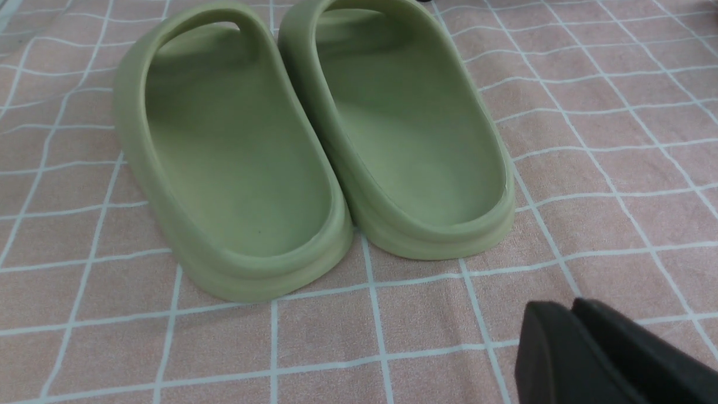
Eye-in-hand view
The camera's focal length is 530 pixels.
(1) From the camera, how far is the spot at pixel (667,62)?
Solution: Close to 39.2 cm.
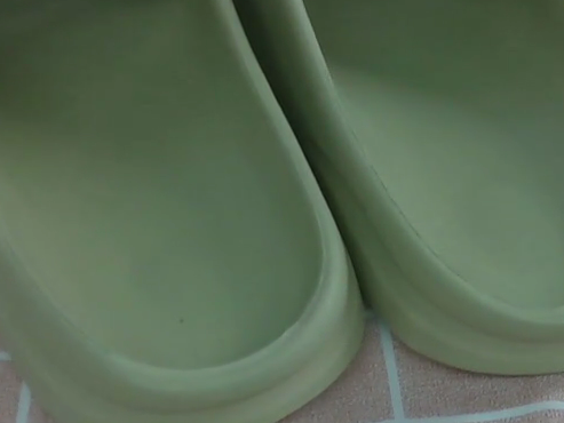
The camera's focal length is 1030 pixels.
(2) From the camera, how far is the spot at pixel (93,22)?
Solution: Close to 35.4 cm.
